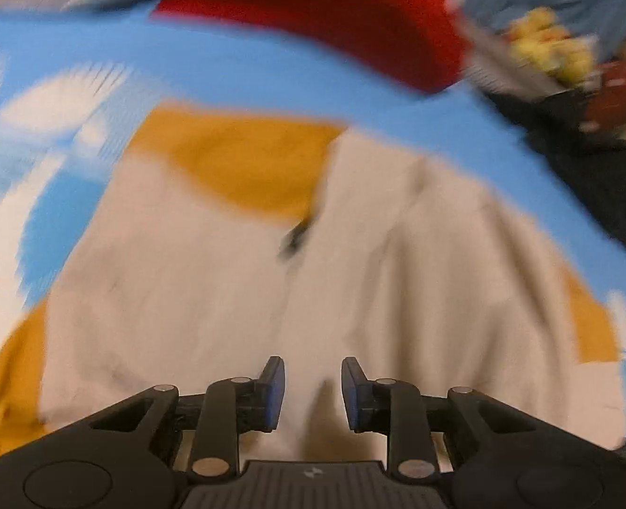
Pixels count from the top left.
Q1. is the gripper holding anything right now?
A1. no, its fingers are open with nothing between them.

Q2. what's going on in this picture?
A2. a black two-fingered gripper is over a beige and mustard piece of fabric lying on a blue and white patterned cloth, with something red and some other items in the background.

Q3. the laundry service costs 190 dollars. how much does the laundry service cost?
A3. it costs 190 dollars.

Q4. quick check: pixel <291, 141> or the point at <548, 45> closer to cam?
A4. Pixel <291, 141>.

